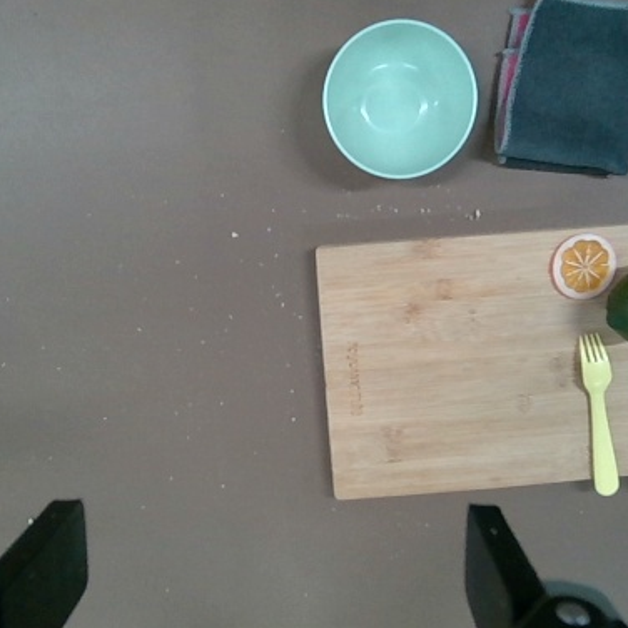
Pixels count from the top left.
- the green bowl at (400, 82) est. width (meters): 0.120
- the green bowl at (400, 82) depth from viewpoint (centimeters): 53.4
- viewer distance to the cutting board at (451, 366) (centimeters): 57.9
